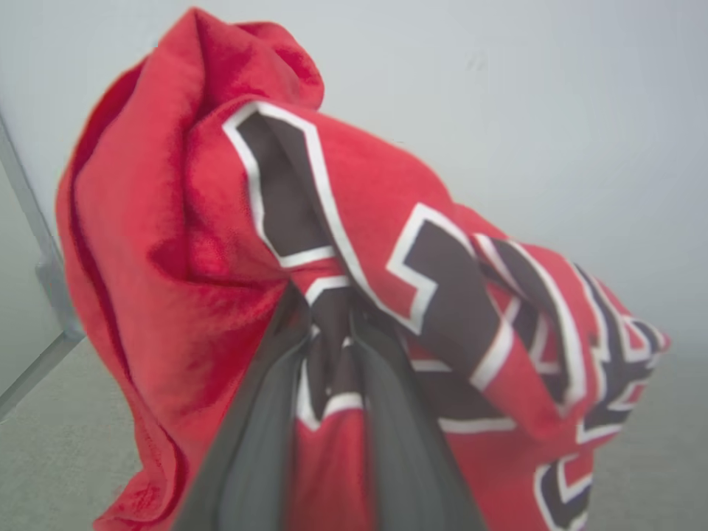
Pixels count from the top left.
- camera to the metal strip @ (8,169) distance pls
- Looks like 57.9 centimetres.
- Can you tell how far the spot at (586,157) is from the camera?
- It's roughly 46.0 centimetres from the lens.
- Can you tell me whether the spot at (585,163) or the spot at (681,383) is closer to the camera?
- Should be the spot at (681,383).
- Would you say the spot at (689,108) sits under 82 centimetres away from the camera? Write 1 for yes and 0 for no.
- 1
